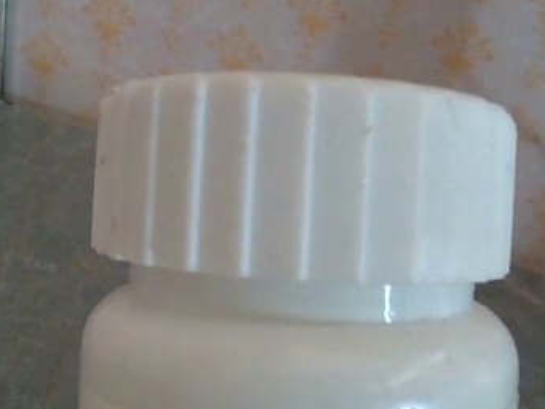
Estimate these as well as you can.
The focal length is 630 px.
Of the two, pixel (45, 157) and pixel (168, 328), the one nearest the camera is pixel (168, 328).
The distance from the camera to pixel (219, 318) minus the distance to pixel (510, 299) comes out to -0.456 metres.
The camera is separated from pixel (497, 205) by 0.061 metres.
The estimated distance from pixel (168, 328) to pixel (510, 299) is 0.504 metres.
